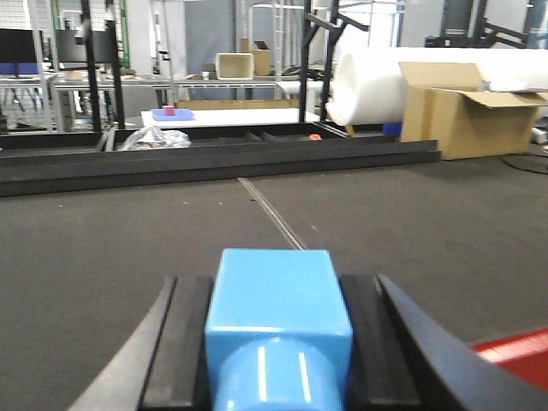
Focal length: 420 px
> What's the camera depth reading for the light blue block?
~9.4 cm
